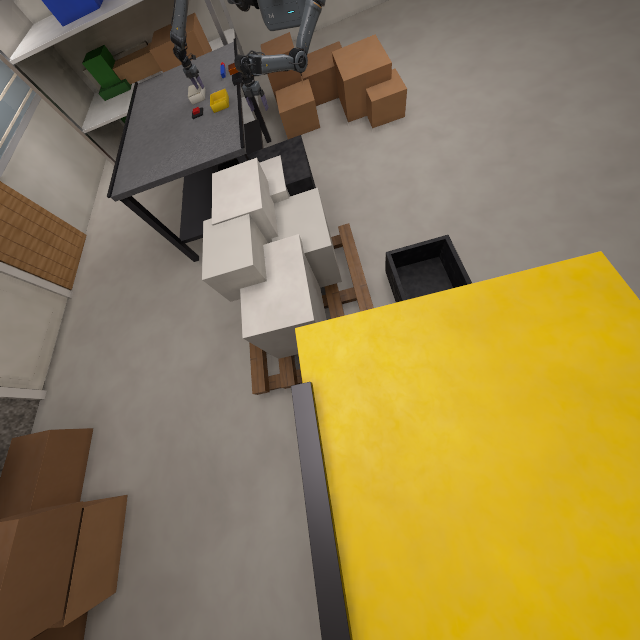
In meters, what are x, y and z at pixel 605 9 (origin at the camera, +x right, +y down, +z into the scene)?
(2.917, -3.172, 2.524)

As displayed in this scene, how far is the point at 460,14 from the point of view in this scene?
3.055m

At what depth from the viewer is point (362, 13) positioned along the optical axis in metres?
3.606

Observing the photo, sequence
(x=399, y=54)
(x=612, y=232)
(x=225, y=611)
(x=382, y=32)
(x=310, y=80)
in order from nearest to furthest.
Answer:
(x=225, y=611) → (x=612, y=232) → (x=310, y=80) → (x=399, y=54) → (x=382, y=32)

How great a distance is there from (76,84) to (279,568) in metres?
5.149

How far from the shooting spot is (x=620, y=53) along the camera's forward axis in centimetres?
227.7

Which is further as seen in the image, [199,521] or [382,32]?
[382,32]

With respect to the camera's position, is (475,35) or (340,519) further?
(475,35)

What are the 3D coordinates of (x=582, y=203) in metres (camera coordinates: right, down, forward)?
(1.963, -0.871, 1.847)

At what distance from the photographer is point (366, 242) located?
7.067ft

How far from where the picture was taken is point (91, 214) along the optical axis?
3.296 meters

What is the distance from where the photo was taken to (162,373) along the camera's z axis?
2139 millimetres

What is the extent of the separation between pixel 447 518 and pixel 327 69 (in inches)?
153.67

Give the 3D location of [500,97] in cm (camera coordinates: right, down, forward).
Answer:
(176.3, -217.3, 241.3)

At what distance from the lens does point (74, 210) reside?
3.097 m

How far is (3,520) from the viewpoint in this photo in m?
1.330

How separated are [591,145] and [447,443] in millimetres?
2920

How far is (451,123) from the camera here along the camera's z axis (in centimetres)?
243.4

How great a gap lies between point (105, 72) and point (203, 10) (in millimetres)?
1281

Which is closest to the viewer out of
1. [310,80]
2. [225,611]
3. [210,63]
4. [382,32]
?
[225,611]

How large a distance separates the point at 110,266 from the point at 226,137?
216.6 cm

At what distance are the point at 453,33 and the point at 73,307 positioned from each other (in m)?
5.410

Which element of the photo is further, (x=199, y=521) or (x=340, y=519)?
(x=199, y=521)
